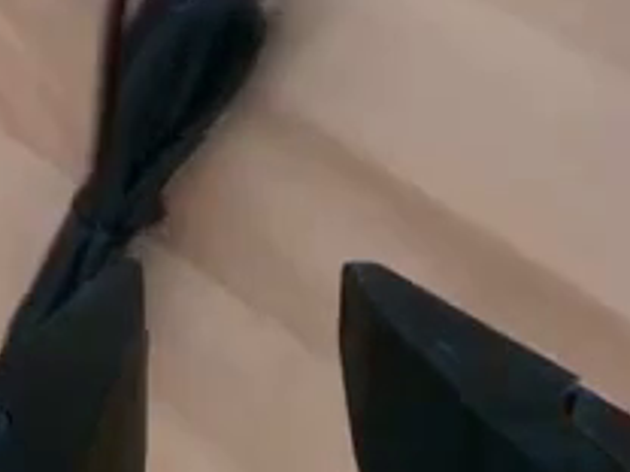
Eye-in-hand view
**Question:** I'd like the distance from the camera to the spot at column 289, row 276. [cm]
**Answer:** About 23.3 cm

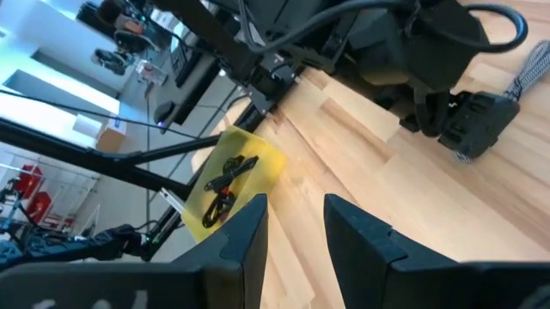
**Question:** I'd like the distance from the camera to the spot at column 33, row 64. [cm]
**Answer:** About 462.9 cm

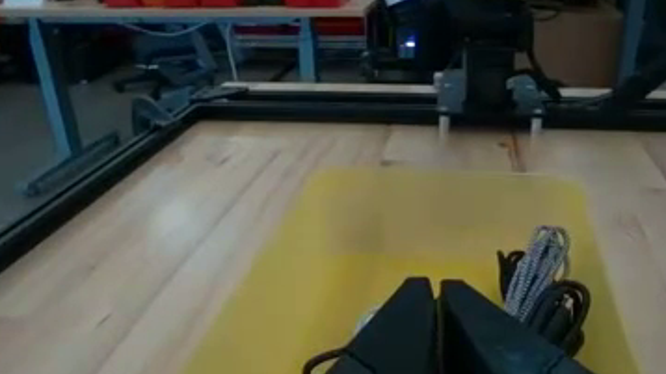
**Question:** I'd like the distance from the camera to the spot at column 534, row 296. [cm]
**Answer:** About 33.4 cm

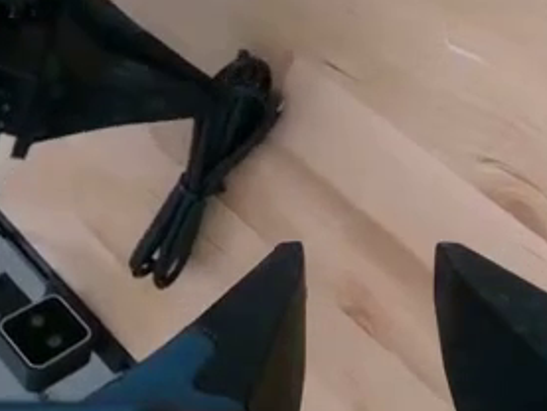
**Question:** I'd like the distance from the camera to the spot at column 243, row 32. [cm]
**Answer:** About 29.2 cm

